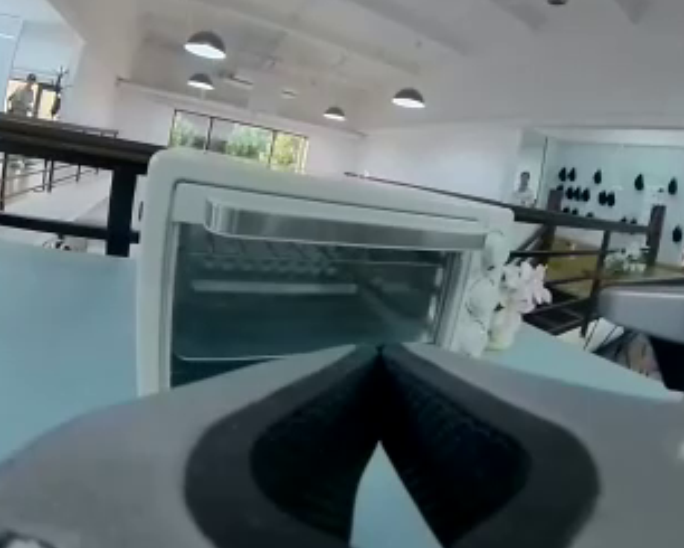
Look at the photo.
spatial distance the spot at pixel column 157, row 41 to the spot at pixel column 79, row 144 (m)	5.94
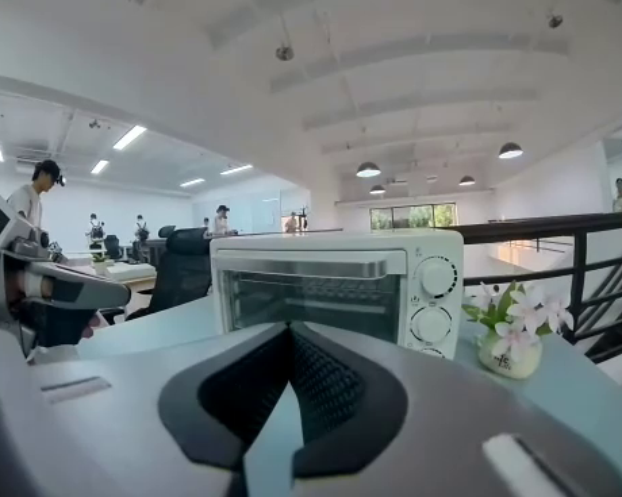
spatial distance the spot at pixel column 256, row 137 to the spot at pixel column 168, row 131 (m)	1.62
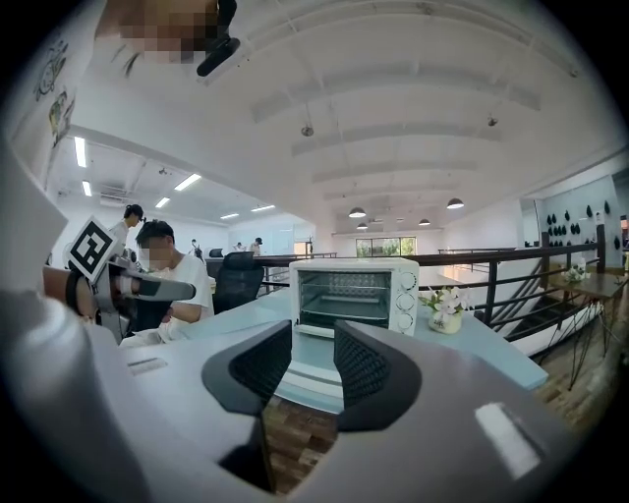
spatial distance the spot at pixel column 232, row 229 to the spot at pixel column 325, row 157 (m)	4.82
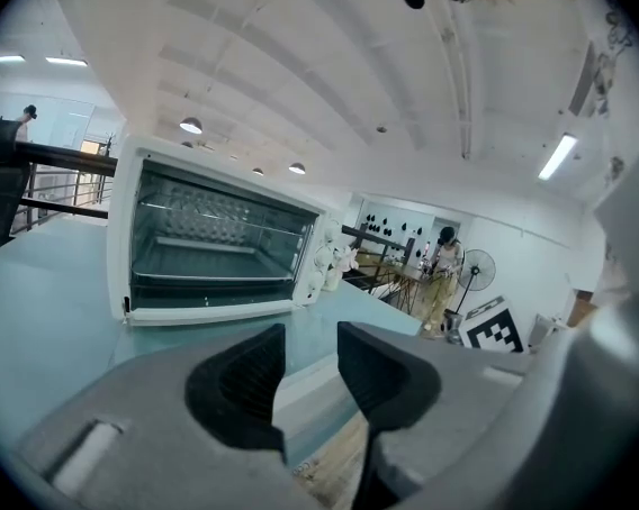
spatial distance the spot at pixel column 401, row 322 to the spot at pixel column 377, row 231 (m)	5.96
